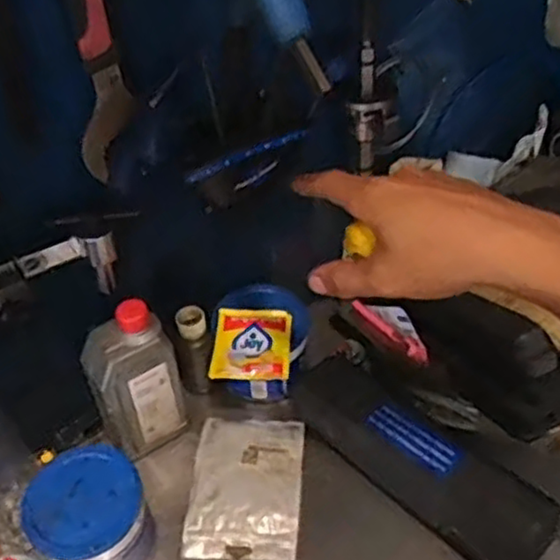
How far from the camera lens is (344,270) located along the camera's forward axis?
1.473ft

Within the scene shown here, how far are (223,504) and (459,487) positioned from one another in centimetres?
22.6

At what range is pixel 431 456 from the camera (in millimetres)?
641

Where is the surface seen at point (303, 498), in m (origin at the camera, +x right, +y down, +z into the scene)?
(0.023, 0.217, 0.693)

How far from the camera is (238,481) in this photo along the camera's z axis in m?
0.699

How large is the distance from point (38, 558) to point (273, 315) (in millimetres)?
322

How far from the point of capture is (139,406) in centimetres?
69.1

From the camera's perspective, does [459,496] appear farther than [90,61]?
Yes

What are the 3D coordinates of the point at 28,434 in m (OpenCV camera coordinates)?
(-0.265, 0.163, 0.732)

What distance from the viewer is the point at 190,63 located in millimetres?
605

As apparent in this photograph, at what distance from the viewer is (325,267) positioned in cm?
46.6

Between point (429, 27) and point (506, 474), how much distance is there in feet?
1.551

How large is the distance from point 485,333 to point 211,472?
12.54 inches

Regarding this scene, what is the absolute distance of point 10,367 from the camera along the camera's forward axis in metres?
0.725

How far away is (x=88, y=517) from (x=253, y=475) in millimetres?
175

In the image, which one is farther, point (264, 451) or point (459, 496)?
point (264, 451)

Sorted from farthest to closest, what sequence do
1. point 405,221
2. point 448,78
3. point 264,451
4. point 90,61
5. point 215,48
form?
point 448,78 → point 264,451 → point 215,48 → point 90,61 → point 405,221

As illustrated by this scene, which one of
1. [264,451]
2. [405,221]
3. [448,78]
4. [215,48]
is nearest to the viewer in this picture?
[405,221]

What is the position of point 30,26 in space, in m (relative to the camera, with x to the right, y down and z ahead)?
(-0.187, -0.190, 0.518)

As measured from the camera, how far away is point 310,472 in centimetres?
71.6

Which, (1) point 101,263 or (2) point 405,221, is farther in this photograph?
(1) point 101,263

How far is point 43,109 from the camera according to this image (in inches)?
21.90

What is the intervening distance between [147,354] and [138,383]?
0.035 m
